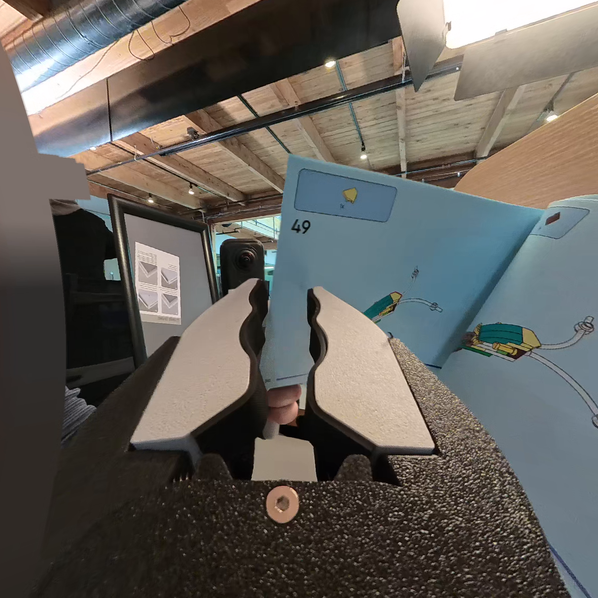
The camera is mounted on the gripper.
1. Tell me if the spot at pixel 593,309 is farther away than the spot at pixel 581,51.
No
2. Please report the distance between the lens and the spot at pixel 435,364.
197 millimetres
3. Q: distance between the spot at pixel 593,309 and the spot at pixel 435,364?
85 millimetres
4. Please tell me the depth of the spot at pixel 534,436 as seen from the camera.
125 millimetres
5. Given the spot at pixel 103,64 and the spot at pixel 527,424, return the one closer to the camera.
The spot at pixel 527,424
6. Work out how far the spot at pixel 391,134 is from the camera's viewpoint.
4692 millimetres
